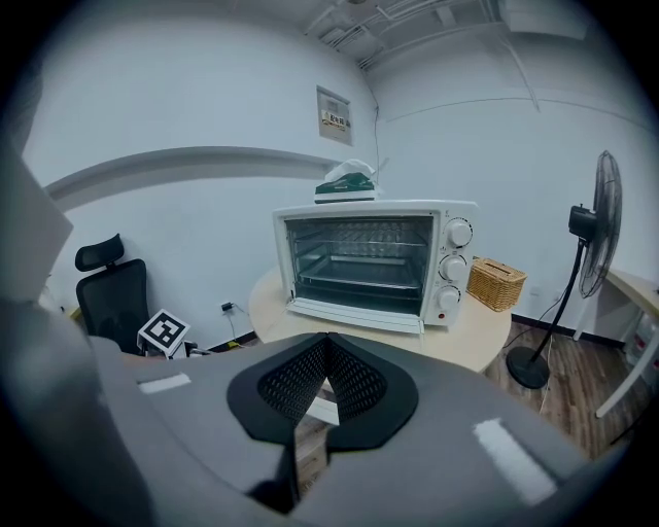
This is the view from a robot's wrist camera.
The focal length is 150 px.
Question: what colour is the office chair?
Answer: the office chair is black.

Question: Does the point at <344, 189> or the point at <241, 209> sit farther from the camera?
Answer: The point at <241, 209>.

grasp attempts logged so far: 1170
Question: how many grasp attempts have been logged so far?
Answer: 1170 grasp attempts have been logged so far.

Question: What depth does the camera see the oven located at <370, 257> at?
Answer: 0.531 m.

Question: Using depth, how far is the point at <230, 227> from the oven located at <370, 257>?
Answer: 0.945 m.

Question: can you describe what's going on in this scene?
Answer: a gripper is pointed at a round table in a plain, white-walled room, with a countertop appliance and a woven basket on the table. there's an office chair off to the left and a standing fan on the right. a printed marker cube sits near the chair.

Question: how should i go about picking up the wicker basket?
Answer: grip it gently by the rim or sides so the weave doesn't get crushed.

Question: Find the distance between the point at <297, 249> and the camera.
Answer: 0.407 m.

